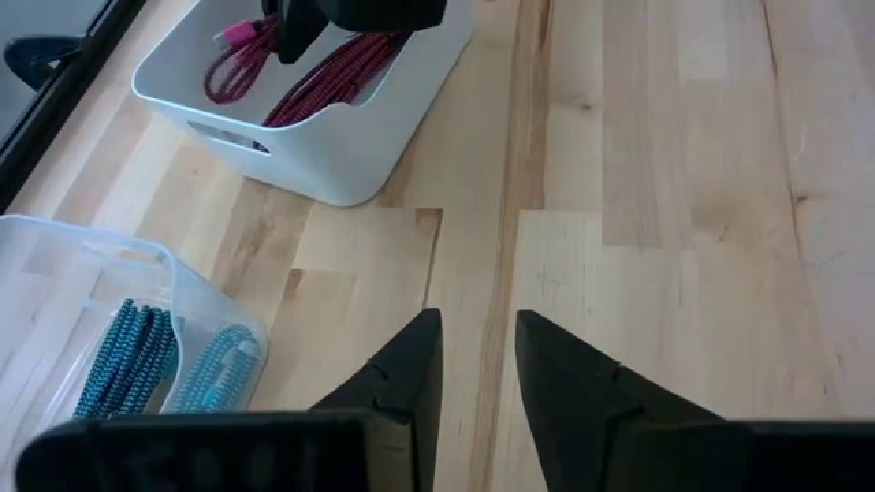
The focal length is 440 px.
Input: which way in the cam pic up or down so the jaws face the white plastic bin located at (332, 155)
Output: up
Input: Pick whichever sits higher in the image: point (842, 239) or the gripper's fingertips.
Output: point (842, 239)
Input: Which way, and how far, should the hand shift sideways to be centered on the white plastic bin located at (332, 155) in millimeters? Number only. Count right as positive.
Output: -67
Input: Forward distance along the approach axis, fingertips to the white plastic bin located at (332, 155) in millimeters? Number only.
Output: 136
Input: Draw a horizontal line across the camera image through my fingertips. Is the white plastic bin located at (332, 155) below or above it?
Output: above
